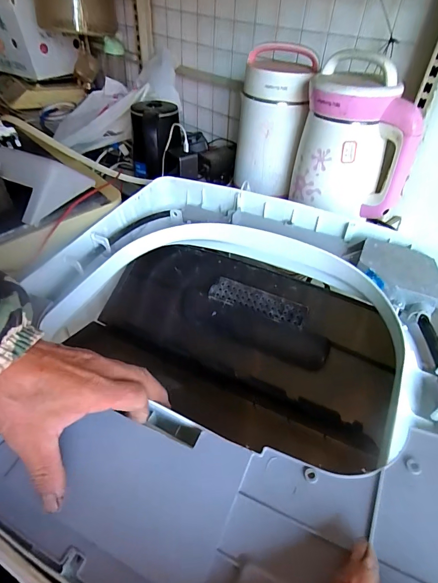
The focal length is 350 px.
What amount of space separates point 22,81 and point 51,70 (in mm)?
134

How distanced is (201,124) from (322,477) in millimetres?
1137

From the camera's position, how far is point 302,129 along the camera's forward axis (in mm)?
742

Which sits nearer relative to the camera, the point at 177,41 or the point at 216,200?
the point at 216,200

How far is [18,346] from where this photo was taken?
0.925 feet

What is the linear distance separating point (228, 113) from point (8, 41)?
0.84 meters

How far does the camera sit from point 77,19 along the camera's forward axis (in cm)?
108.7

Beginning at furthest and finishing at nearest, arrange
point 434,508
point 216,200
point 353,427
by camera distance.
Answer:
point 216,200 → point 353,427 → point 434,508

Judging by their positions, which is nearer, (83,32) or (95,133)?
(95,133)

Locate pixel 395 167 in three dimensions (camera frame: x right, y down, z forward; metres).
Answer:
(0.323, -0.228, 0.639)

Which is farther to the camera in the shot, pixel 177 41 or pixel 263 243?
pixel 177 41

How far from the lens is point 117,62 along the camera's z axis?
117.7 centimetres

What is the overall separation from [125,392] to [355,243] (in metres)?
0.45

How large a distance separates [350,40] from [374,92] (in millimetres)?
248

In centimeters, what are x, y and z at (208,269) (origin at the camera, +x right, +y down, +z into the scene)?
(-1.9, -4.0, 63.2)

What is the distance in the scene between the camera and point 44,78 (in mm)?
1277

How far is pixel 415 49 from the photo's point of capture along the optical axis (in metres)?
0.67

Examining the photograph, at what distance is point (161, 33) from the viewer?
3.480 feet

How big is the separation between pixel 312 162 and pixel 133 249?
39.4cm

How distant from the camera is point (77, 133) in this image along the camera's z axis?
3.219 feet

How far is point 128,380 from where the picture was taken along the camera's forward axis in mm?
324

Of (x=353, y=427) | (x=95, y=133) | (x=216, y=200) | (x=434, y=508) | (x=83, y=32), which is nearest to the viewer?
(x=434, y=508)

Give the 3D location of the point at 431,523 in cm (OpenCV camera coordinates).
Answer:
(14.9, 16.3, 24.4)
